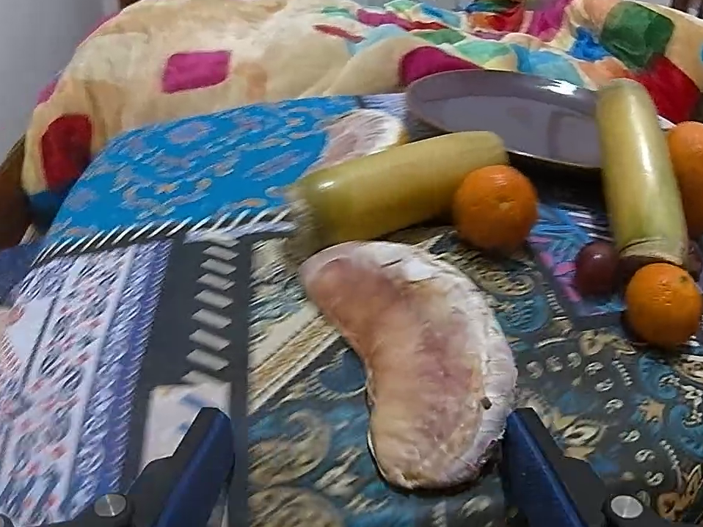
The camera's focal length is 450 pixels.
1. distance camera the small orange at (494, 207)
Roughly 174 millimetres from the viewpoint.
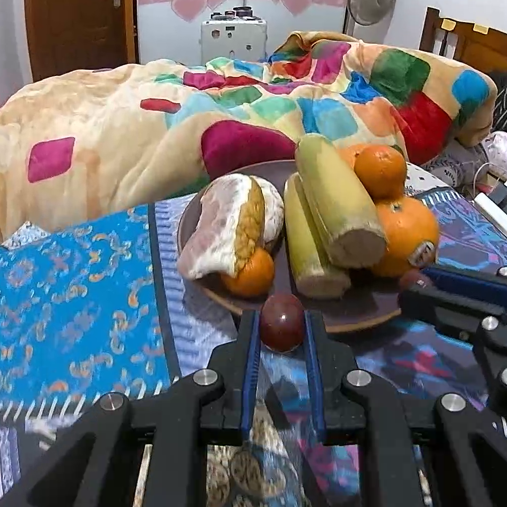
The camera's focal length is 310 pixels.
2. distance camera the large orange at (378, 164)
Roughly 188 millimetres from the viewpoint.
